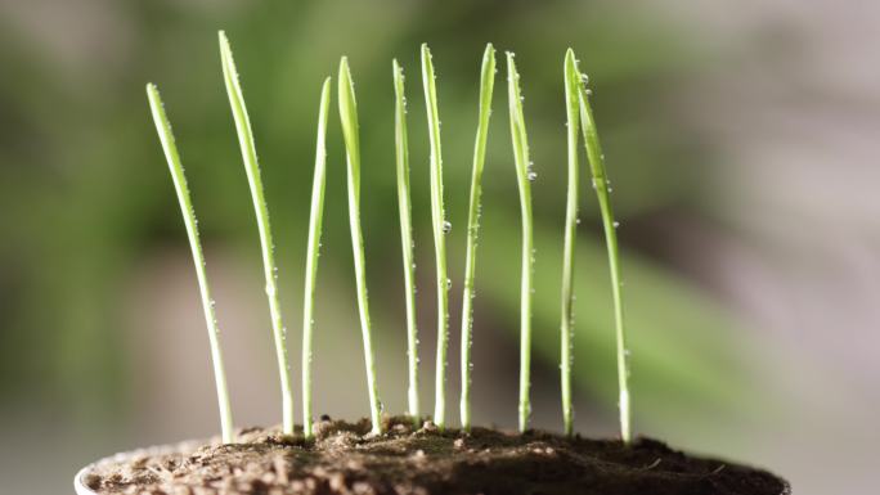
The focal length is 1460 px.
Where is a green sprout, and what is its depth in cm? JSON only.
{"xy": [261, 228], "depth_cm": 26.3}
